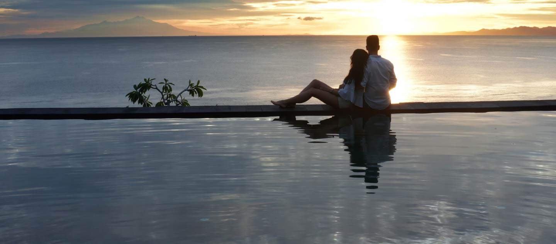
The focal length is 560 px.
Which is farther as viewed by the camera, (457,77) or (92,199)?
(457,77)

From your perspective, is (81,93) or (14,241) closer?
(14,241)

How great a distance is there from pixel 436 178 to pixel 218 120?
4.56 meters

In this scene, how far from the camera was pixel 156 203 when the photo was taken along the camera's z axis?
432 centimetres

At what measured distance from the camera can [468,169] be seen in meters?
5.41

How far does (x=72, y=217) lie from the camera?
156 inches

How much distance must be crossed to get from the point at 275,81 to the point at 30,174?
48.9 m

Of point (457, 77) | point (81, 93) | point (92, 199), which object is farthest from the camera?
point (457, 77)

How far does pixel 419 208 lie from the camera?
4.13 m

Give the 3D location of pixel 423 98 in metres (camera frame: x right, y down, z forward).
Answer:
(10.48, -1.73, 40.59)

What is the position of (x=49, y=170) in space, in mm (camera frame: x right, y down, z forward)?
(-2252, 480, 5551)

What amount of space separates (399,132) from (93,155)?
156 inches

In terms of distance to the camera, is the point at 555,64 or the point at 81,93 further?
the point at 555,64

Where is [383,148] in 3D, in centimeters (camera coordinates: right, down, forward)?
(122, 31, 652)

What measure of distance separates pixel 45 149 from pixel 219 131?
7.42 feet

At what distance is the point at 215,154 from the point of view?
6.21 meters

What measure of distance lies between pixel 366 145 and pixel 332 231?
3.19 m

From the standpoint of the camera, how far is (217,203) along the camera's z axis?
428 cm

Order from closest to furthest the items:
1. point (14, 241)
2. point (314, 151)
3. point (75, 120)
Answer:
point (14, 241) → point (314, 151) → point (75, 120)

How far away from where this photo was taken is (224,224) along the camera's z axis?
3.79 metres

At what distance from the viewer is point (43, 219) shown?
395 cm

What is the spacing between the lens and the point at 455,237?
354cm

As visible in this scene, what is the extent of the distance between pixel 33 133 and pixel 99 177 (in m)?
3.19
